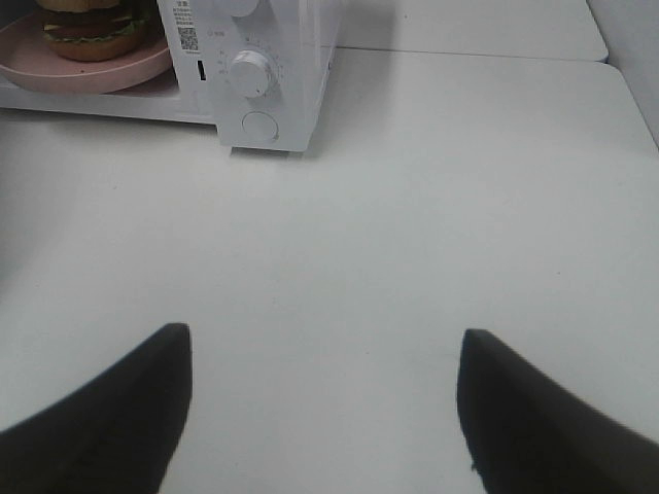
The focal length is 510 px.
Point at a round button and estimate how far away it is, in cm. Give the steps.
Location: (259, 126)
Opposite edges: (243, 127), (277, 127)
Size in pixels = 277 − 243 = 34 px
Physical size ≈ 3.3 cm
Distance from the camera = focal length × physical size / size in pixels = 510 × 3.3 / 34 = 49.5 cm
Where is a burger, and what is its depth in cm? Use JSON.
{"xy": [83, 30], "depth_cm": 46.8}
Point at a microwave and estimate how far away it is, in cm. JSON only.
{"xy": [239, 66], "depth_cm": 42.9}
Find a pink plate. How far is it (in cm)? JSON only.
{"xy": [28, 62], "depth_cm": 51.3}
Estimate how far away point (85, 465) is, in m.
0.068
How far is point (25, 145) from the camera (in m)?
0.548
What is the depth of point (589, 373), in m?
0.377
